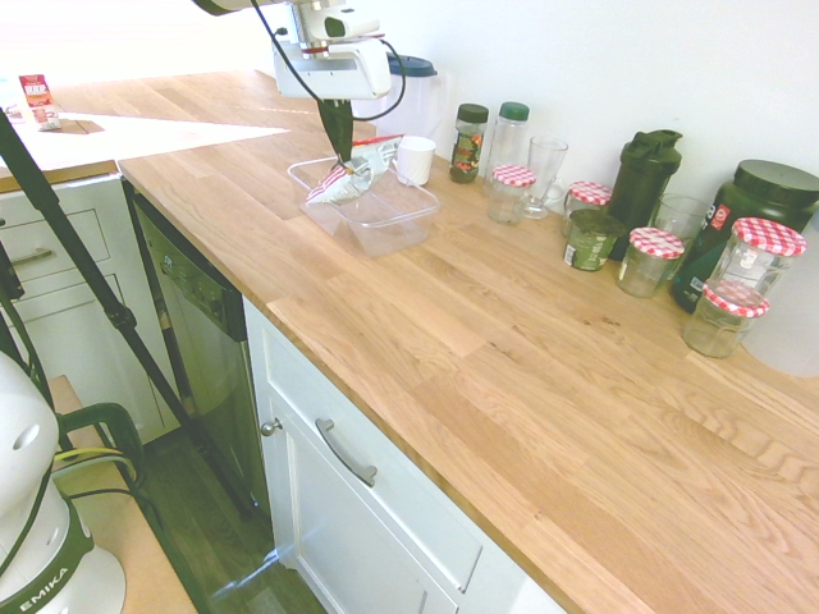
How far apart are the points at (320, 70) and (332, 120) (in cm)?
7.2
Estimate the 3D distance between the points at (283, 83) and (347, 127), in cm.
12.1
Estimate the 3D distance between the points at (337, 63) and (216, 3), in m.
0.164
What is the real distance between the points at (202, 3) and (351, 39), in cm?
17.8
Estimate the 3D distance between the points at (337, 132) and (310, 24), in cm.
15.2
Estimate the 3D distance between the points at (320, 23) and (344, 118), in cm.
13.3
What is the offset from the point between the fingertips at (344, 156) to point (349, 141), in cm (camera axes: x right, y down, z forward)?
1.0, -1.9, -1.7
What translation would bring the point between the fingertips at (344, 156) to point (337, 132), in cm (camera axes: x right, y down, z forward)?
-0.8, -2.7, -3.3
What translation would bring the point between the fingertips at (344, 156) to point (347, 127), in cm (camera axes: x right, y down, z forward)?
0.8, -3.4, -3.5
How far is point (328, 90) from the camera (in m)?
0.726
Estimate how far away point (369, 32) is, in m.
0.657
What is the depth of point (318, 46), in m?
0.686
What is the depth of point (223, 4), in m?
0.599
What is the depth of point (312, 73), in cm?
72.7
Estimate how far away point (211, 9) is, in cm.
60.8
